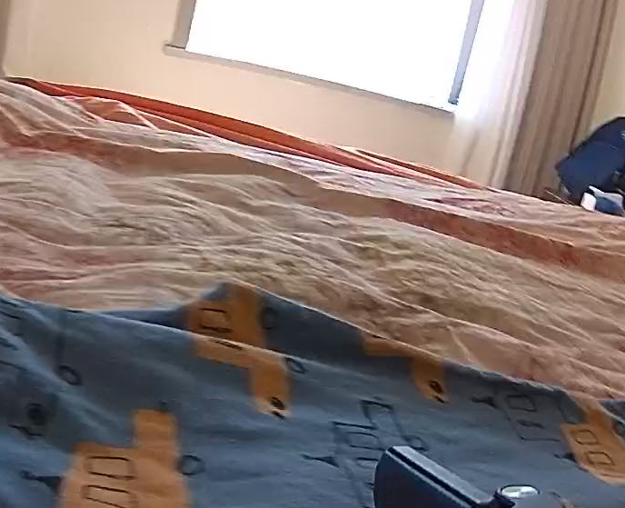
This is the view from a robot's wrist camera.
**Question:** Tell me: the point at (561, 115) or the point at (550, 246), which is nearer the camera?
A) the point at (561, 115)
B) the point at (550, 246)
**Answer:** B

**Question:** Find the distance between the point at (423, 89) and the camera.
A) 628.6cm
B) 353.1cm
C) 198.4cm
**Answer:** B

**Question:** Which is at less depth: the point at (483, 223) or the point at (454, 436)?
A) the point at (483, 223)
B) the point at (454, 436)
**Answer:** B

**Question:** What is the depth value of the point at (262, 177)?
A) 62.4cm
B) 136.6cm
C) 92.3cm
D) 42.2cm
**Answer:** A

